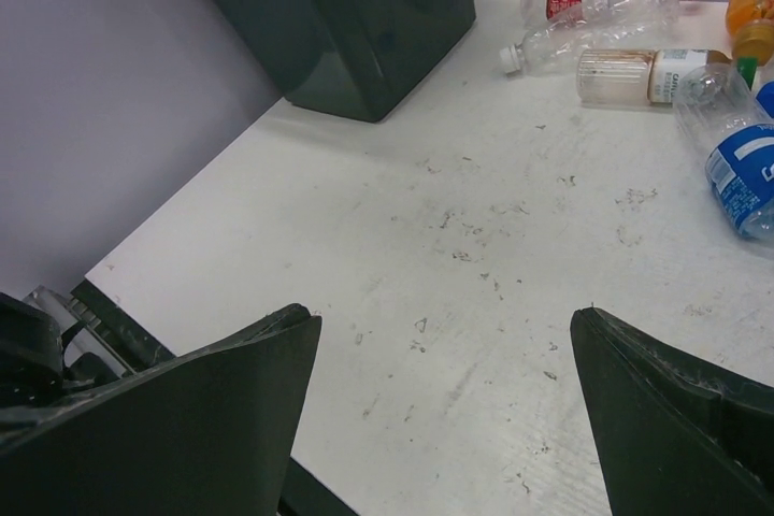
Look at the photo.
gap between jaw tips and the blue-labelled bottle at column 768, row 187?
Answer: Around 12.2 inches to the blue-labelled bottle at column 768, row 187.
